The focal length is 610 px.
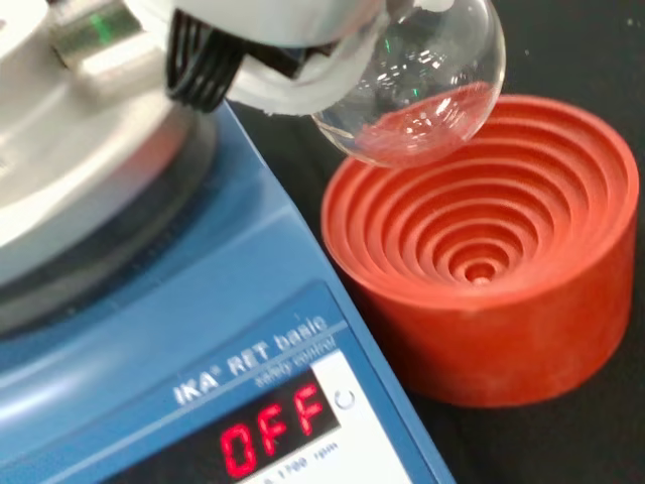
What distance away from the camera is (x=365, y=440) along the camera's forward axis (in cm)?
14.4

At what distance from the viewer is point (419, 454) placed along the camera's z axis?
14.1cm

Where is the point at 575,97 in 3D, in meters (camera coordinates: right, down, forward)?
(0.114, -0.067, 0.284)

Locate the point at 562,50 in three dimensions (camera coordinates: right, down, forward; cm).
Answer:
(11.9, -9.7, 31.2)

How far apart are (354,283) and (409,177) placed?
0.195ft

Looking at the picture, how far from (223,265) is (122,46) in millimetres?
84

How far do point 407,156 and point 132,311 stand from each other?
0.090m

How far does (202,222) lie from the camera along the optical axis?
196 mm

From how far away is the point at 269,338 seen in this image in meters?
0.160

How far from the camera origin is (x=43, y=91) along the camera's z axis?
18.5 cm

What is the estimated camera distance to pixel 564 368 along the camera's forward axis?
0.592 ft

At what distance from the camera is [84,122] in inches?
7.56

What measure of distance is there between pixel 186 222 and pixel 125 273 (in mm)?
26

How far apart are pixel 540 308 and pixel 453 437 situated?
54 millimetres

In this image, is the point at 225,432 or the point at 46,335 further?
the point at 46,335

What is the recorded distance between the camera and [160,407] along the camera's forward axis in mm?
156

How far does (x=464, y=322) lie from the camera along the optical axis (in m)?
0.162

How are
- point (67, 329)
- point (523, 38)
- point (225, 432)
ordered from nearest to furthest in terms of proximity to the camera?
point (225, 432) → point (67, 329) → point (523, 38)

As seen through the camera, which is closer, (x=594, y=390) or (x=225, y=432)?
(x=225, y=432)

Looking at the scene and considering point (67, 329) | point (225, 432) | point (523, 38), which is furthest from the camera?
point (523, 38)

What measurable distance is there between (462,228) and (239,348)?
9.9cm

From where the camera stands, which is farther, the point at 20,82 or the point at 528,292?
the point at 20,82

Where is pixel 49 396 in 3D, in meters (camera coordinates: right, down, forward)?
(-0.072, 0.040, 0.163)
